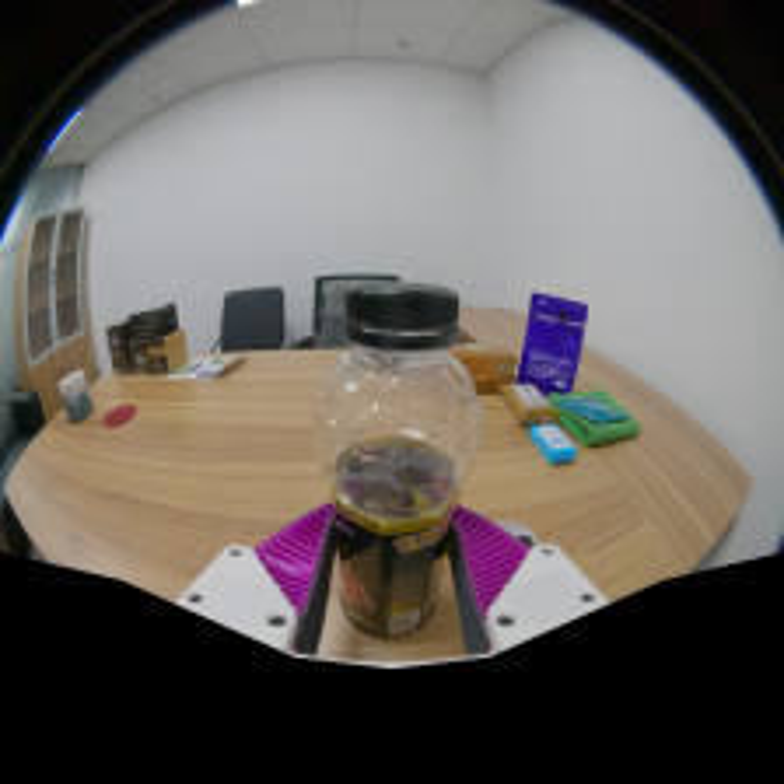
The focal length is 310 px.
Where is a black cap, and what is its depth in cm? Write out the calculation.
Position in the image: (407, 316)
Opposite edges: (402, 285), (402, 348)
Apparent size = 348 - 285 = 63 px
True size ~ 1.9 cm
Distance = focal length * true size / apparent size = 310 * 1.9 / 63 = 9.3 cm
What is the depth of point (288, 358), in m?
0.72
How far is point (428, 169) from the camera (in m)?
1.49
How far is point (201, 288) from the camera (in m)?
1.62
